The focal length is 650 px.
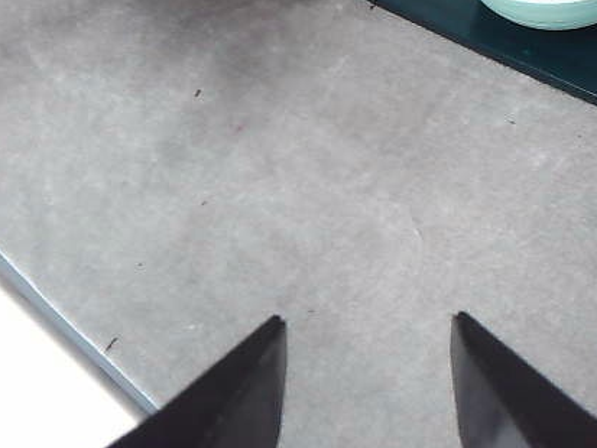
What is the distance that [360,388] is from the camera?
317 mm

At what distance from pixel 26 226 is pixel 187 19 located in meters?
0.168

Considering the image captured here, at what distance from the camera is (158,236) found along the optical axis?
15.35 inches

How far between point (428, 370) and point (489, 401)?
0.221 meters

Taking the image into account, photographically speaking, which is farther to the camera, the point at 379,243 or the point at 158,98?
the point at 158,98

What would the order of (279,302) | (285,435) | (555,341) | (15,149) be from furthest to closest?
(15,149)
(279,302)
(285,435)
(555,341)

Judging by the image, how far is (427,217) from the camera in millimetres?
330

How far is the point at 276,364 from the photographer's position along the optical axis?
11.2 cm

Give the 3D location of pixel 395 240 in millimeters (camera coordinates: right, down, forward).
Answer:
(50, 9, 333)

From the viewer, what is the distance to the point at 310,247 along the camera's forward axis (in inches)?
13.76

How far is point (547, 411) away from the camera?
0.276 ft

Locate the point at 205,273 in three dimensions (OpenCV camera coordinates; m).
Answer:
(-0.050, 0.027, 0.369)

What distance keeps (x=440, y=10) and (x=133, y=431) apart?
33.1cm

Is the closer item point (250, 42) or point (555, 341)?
point (555, 341)

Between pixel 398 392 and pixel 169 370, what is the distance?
0.124m

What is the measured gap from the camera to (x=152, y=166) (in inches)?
16.11

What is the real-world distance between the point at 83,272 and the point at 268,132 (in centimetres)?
13.6

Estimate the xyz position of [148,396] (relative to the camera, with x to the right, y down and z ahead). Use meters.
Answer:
(-0.078, 0.090, 0.360)

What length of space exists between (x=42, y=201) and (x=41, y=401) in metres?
0.123

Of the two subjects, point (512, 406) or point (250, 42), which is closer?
point (512, 406)

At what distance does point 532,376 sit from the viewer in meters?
0.094

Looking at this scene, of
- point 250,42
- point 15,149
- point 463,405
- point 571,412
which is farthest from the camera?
point 15,149

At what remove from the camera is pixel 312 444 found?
12.50 inches
